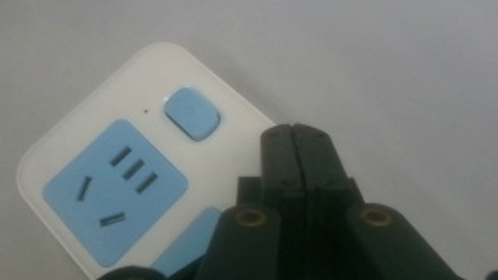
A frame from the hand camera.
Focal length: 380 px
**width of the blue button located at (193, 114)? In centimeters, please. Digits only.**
1.2

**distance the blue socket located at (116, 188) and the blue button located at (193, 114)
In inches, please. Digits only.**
1.3

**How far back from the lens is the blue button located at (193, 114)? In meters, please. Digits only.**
0.121

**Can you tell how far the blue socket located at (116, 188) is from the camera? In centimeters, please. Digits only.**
11.5

